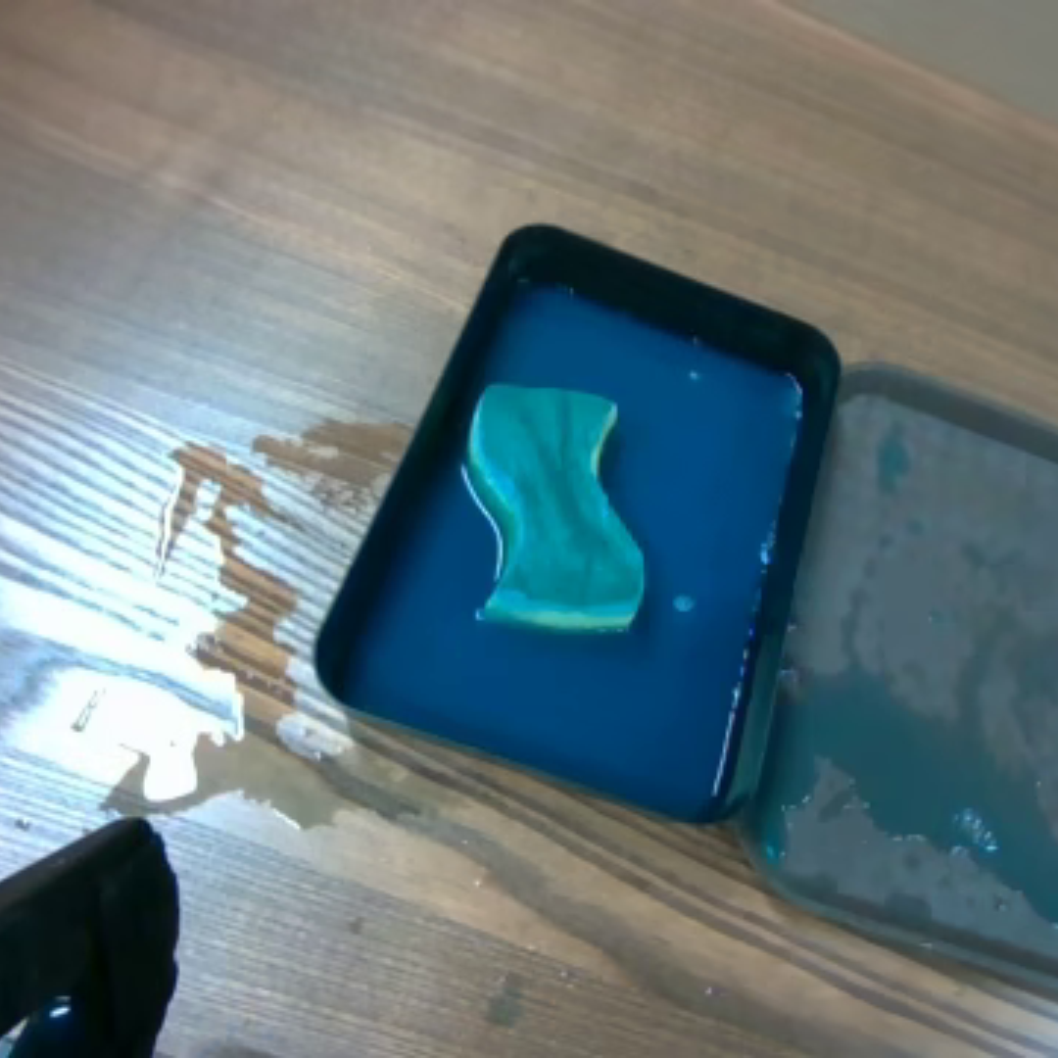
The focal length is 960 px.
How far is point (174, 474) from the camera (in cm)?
42.9
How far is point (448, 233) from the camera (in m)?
0.53
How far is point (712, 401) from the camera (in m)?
0.51
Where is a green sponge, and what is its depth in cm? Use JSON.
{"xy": [568, 589], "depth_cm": 41.6}
